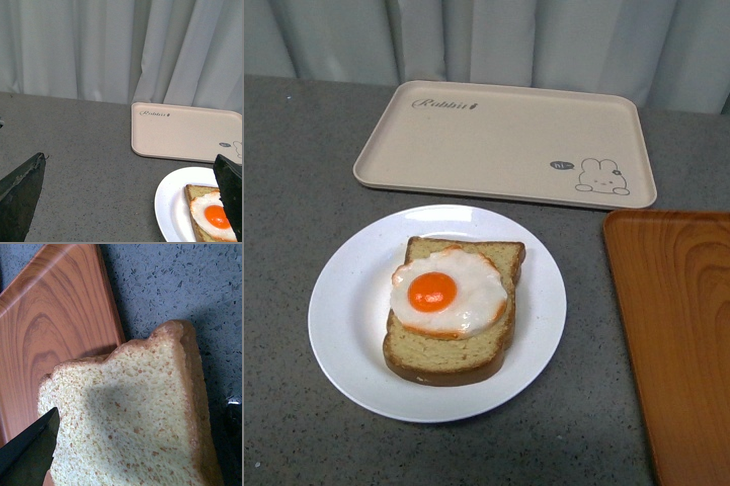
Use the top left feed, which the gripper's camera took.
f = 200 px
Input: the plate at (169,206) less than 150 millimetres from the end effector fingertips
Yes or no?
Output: No.
